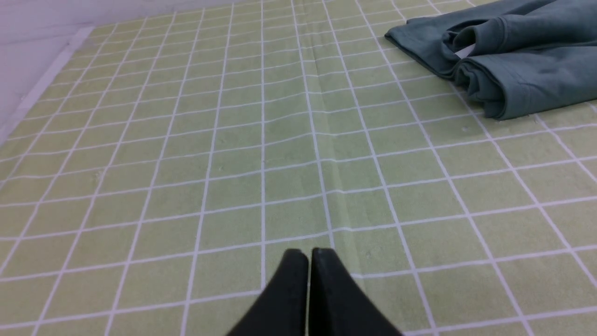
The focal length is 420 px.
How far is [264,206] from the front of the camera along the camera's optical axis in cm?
32.0

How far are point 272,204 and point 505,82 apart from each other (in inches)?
8.34

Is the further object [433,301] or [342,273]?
[433,301]

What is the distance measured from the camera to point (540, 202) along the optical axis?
28.8cm

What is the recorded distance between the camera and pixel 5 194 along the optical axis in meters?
0.371

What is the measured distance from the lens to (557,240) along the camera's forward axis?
0.263m

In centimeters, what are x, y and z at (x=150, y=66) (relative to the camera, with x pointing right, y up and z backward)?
(-19.2, 13.7, -54.3)

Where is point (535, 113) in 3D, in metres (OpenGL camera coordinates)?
(0.199, 0.051, -0.358)

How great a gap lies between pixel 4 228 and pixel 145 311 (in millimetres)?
164

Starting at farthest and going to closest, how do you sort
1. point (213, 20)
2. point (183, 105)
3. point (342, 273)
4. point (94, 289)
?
point (213, 20), point (183, 105), point (94, 289), point (342, 273)

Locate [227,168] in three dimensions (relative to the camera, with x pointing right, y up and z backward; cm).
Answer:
(-6.2, 0.4, -36.1)

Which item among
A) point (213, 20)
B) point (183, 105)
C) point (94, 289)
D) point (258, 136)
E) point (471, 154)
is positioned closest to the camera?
point (94, 289)

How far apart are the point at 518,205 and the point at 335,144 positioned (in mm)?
149

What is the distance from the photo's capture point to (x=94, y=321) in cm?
26.1

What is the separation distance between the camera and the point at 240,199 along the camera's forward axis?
12.95 inches

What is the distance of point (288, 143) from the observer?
14.85 inches

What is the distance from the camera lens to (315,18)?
0.596 m

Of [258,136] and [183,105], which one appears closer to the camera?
[258,136]

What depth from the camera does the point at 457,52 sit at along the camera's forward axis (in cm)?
41.2

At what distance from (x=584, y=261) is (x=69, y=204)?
0.373 meters

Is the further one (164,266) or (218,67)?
(218,67)

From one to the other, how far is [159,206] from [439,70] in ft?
0.985

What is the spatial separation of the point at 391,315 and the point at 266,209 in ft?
0.400
